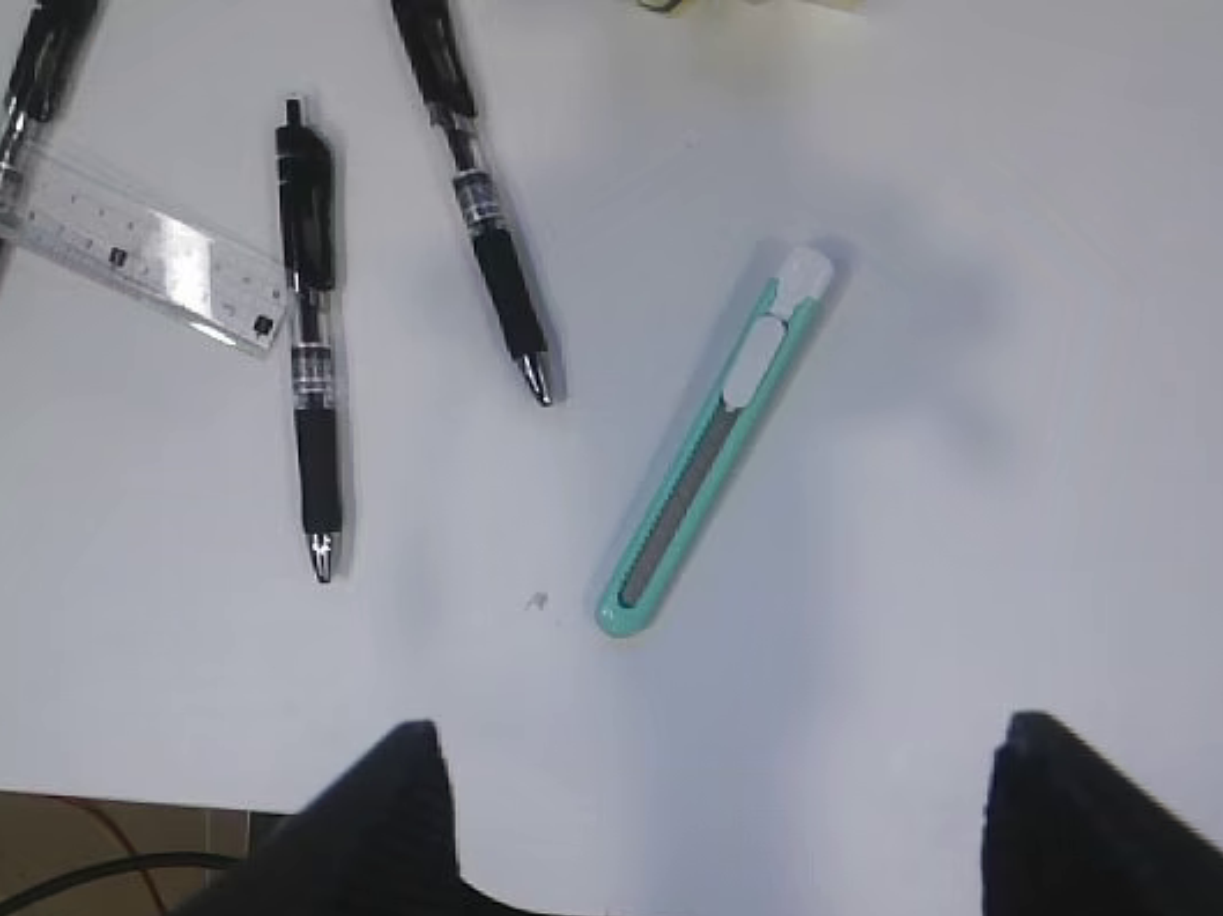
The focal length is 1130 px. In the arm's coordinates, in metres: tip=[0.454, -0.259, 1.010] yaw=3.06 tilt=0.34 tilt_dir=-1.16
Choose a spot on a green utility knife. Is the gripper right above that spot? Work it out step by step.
Green utility knife: at (731, 415)
Where the gripper would land: (820, 501)
Gap right in the picture ~ -0.026 m
Gap up in the picture ~ 0.026 m
Picture right, in the arm's axes = (cos(yaw), sin(yaw)) = (cos(3.06), sin(3.06)) = (-0.997, 0.082)
Picture up, in the arm's axes = (-sin(yaw), cos(yaw)) = (-0.082, -0.997)
Move = gap right * picture right + gap up * picture up = -0.026 * (-0.997, 0.082) + 0.026 * (-0.082, -0.997) = (0.024, -0.028) m
Goal = tip + move = (0.454, -0.259) + (0.024, -0.028) = (0.478, -0.287) m
Distance to move = sqrt(0.024**2 + (-0.028)**2) = 0.037 m
Lined up (within 0.02 m)? 0.037 >= 0.02, so no
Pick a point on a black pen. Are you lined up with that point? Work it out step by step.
Black pen: at (28, 79)
Where the gripper would land: (820, 501)
Gap right in the picture ~ -0.250 m
Gap up in the picture ~ 0.129 m
Picture right, in the arm's axes = (cos(yaw), sin(yaw)) = (cos(3.06), sin(3.06)) = (-0.997, 0.082)
Picture up, in the arm's axes = (-sin(yaw), cos(yaw)) = (-0.082, -0.997)
Move = gap right * picture right + gap up * picture up = -0.250 * (-0.997, 0.082) + 0.129 * (-0.082, -0.997) = (0.239, -0.149) m
Goal = tip + move = (0.454, -0.259) + (0.239, -0.149) = (0.693, -0.408) m
Distance to move = sqrt(0.239**2 + (-0.149)**2) = 0.282 m
Lined up (within 0.02 m)? 0.282 >= 0.02, so no
